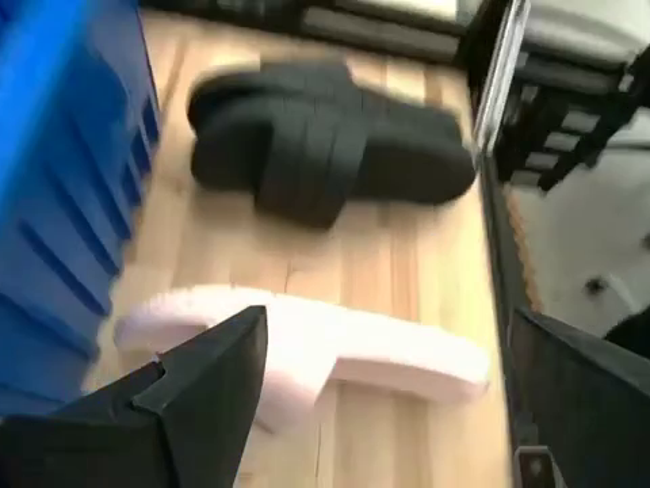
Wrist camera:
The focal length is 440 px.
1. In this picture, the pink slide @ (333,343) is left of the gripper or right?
left
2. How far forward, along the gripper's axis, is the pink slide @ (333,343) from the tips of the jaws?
12.1 cm
